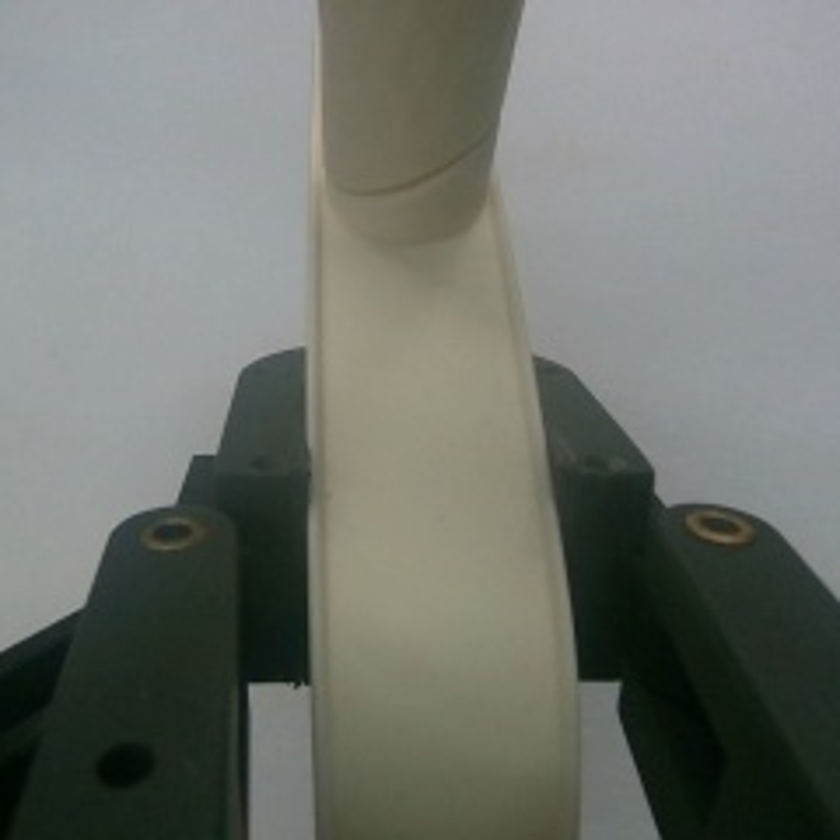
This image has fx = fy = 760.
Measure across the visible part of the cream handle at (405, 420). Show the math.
True size ≈ 2.6 cm
Edges: (311, 423), (542, 417)
Size in the image = sqrt((542 - 311)^2 + (423 - 417)^2) = 231 px
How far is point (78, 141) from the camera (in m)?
0.374
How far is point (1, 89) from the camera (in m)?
0.427
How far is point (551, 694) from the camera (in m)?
0.070
